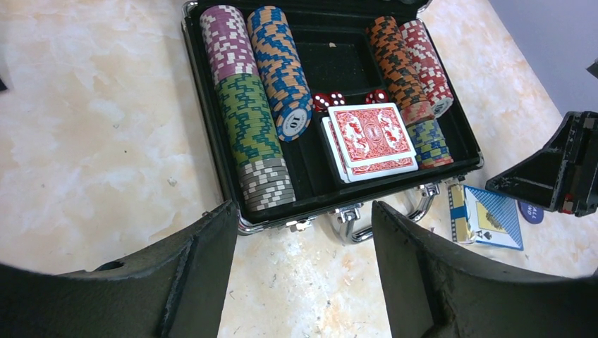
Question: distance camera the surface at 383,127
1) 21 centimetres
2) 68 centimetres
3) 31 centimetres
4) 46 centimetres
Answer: 3

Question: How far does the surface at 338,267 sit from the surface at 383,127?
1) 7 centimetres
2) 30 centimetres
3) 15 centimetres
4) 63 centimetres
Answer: 3

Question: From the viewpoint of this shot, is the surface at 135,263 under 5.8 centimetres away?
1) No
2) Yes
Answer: 1

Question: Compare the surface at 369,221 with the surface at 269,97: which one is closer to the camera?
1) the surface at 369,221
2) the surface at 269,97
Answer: 2

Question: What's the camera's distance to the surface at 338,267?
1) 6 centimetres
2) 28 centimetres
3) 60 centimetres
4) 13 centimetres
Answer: 2

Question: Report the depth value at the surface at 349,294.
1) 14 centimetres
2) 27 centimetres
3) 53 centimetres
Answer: 2

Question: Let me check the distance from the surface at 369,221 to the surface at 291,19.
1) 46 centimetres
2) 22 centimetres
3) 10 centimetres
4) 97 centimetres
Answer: 2

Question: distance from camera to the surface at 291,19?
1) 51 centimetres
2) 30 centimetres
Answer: 2

